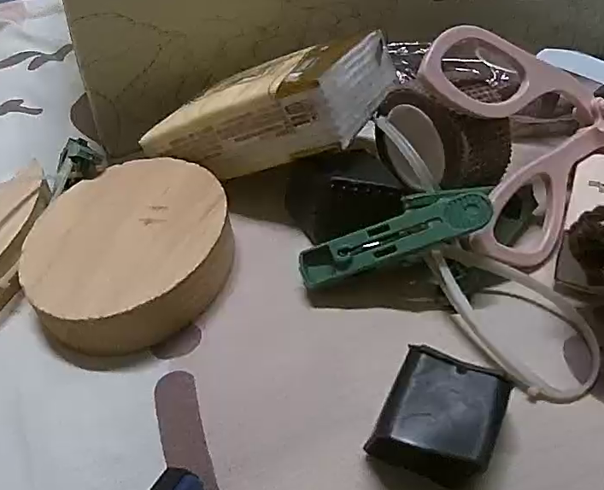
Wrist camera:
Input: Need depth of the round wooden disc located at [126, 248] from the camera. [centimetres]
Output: 14.1 cm.
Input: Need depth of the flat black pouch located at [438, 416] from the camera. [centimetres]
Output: 9.7 cm.
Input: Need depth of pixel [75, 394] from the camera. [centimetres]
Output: 12.5 cm.
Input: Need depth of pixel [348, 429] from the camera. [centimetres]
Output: 11.3 cm.
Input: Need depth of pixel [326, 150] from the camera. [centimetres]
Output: 15.4 cm.
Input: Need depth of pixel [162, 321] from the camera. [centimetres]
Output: 13.3 cm.
